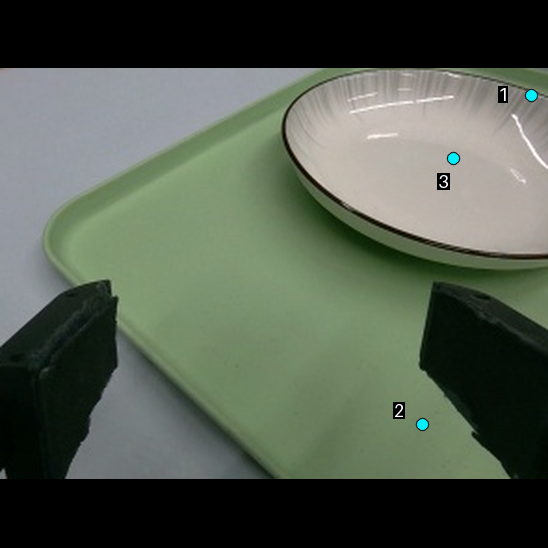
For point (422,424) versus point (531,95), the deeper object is point (531,95).
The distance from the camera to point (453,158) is 27.9 centimetres.
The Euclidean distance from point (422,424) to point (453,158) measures 18.9 centimetres.
